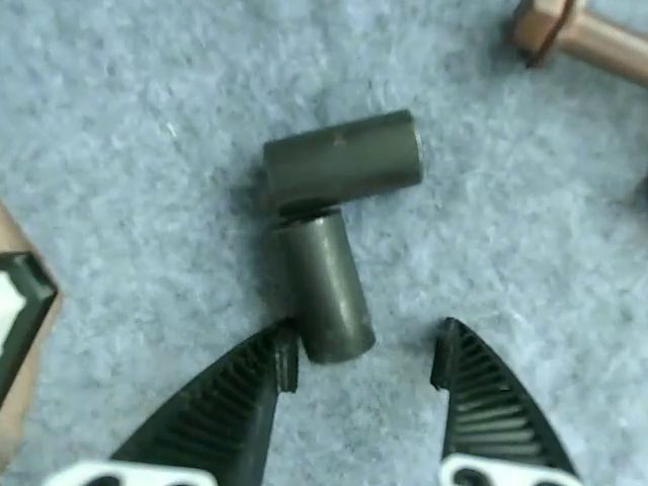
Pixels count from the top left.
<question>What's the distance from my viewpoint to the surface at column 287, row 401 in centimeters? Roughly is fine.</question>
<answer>13</answer>
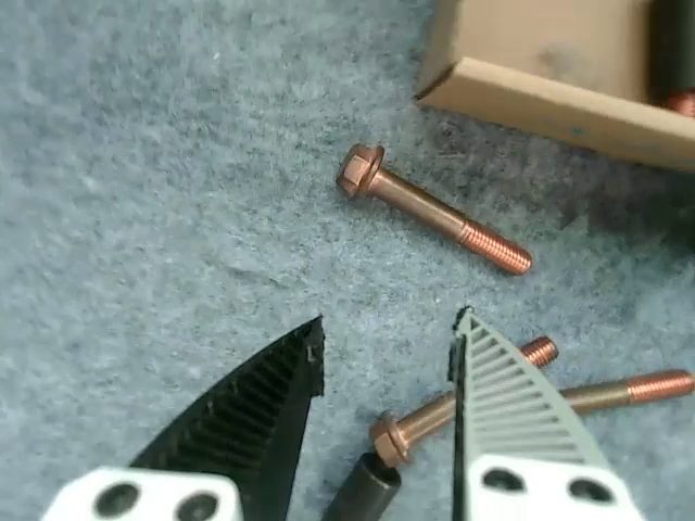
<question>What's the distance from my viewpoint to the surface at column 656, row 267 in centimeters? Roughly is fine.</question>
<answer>18</answer>
